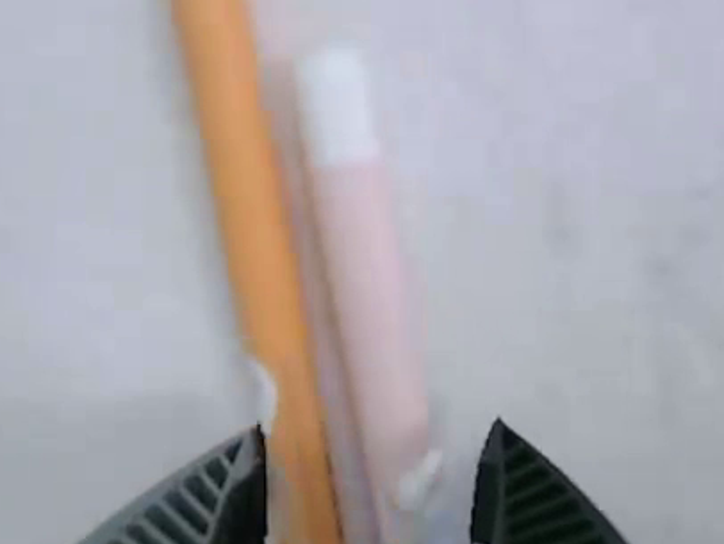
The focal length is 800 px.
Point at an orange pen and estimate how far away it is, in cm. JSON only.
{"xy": [209, 2], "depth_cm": 11.9}
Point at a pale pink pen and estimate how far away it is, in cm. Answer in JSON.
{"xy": [346, 177], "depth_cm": 12.6}
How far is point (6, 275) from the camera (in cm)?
14.7
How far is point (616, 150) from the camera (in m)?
0.127
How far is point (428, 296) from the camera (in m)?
0.137
